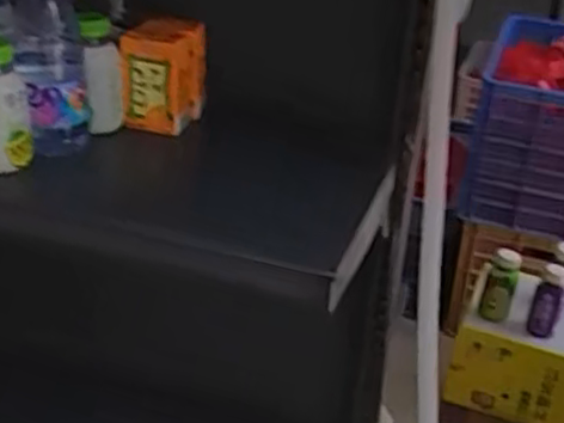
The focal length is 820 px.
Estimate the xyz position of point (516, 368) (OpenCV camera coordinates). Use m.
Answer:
(0.422, 0.282, 1.447)

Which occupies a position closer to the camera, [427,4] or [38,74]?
[38,74]

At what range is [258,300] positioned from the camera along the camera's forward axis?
3.902 ft

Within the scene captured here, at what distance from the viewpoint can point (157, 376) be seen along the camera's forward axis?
4.169 feet

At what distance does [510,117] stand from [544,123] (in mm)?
89

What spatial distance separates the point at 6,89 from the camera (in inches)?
31.79

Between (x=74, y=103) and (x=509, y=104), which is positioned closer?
(x=74, y=103)

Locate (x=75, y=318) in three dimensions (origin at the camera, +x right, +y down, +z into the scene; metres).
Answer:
(-0.317, 0.166, 1.280)

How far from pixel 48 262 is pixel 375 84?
1.891 feet

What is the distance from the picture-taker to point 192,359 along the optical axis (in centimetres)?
127.5

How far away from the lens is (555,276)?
1428 millimetres

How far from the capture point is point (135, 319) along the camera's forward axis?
1.272 m

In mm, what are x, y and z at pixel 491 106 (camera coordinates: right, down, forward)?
(551, -274, 2132)

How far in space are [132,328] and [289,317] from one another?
261mm

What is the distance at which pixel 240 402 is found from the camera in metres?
1.267

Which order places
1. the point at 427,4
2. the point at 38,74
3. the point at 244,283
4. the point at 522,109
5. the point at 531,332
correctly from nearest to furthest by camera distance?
the point at 38,74 < the point at 427,4 < the point at 244,283 < the point at 531,332 < the point at 522,109

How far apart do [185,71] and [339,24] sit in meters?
0.208

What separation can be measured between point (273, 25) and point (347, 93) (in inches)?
7.29

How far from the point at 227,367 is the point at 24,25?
627 millimetres

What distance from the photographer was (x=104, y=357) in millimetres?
1280

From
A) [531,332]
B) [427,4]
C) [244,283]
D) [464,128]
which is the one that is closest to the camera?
[427,4]

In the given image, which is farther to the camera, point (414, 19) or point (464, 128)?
point (464, 128)

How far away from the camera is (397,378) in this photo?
7.009ft
